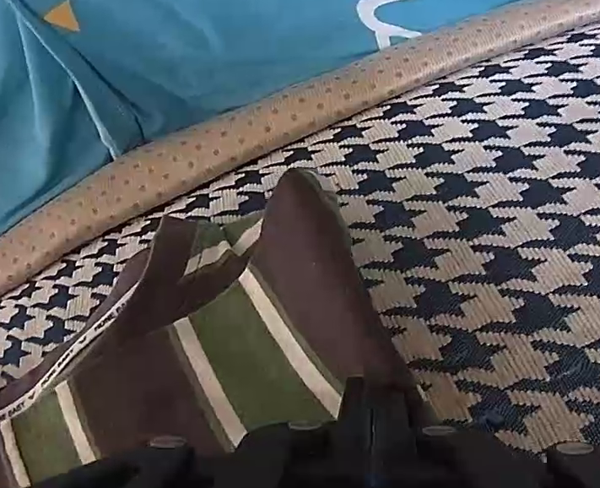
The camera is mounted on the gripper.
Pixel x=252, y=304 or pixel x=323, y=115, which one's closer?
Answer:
pixel x=252, y=304
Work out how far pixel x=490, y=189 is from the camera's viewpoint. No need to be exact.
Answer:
about 22 centimeters
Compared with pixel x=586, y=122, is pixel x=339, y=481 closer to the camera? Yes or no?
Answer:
yes
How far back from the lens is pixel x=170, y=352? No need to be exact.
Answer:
about 21 centimeters
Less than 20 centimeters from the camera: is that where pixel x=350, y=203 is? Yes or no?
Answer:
no
